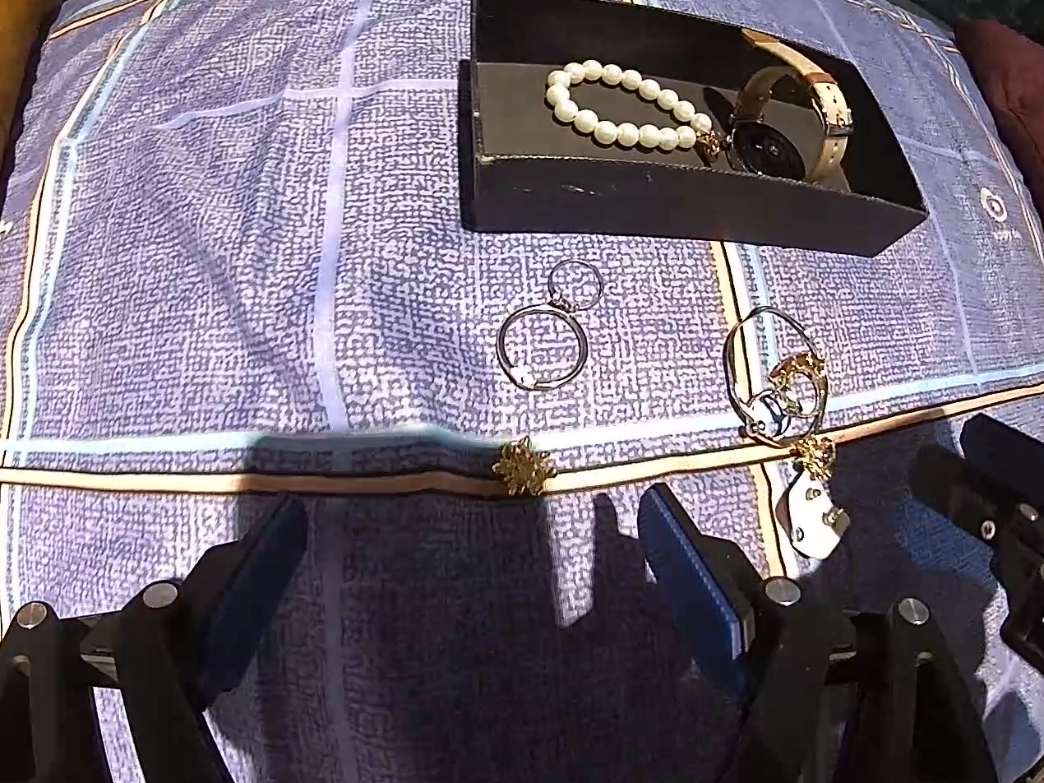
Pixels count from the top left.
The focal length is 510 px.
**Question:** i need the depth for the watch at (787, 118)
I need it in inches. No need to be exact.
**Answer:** 8 inches

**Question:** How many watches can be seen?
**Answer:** There is one watch.

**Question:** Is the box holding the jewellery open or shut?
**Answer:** It is open.

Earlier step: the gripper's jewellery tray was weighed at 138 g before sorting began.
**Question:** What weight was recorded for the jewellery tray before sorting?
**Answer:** 138 g

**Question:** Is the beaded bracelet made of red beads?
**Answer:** No, its beads are white.

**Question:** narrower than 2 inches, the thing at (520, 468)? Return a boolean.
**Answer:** true

